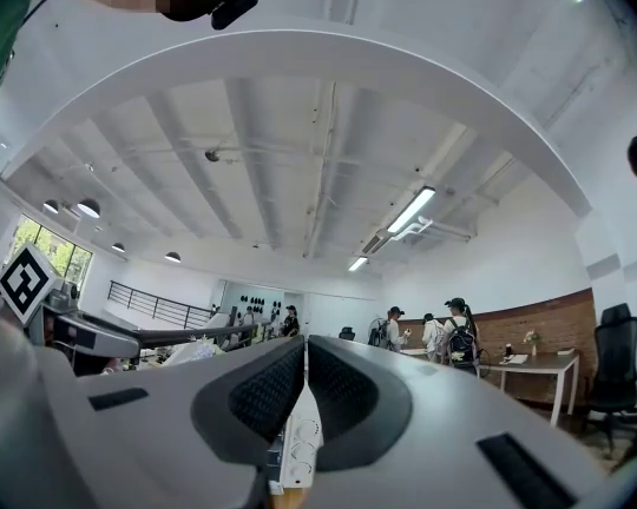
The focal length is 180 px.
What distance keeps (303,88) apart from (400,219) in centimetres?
233.5

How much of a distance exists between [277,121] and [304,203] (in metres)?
1.881

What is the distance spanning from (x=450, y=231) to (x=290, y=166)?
3.005 metres

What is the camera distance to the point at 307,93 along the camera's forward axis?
169.1cm

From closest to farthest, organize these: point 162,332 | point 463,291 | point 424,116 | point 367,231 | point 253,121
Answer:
point 162,332
point 424,116
point 253,121
point 463,291
point 367,231

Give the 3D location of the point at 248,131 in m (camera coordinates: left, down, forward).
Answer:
(1.045, -1.881, 2.263)

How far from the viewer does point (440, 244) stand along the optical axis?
3.711m

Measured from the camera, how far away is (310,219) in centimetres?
420.6

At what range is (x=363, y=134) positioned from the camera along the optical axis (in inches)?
83.30

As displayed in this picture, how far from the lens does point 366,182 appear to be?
2.927 m

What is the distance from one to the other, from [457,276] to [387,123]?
3110 mm

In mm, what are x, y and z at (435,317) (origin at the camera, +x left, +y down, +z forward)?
(-2649, 1416, 3540)

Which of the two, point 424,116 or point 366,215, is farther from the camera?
point 366,215

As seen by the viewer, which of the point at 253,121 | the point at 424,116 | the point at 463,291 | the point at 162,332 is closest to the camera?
the point at 162,332

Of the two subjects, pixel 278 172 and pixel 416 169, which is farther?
pixel 278 172

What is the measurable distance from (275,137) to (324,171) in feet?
3.061

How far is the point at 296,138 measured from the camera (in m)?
2.337

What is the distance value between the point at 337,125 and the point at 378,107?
1.770 ft

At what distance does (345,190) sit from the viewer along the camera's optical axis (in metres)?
3.200

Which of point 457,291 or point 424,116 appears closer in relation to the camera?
point 424,116

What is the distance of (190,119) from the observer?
2001 mm

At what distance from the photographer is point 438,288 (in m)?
3.642

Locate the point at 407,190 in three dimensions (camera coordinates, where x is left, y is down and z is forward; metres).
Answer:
(-1.480, -1.053, 2.708)
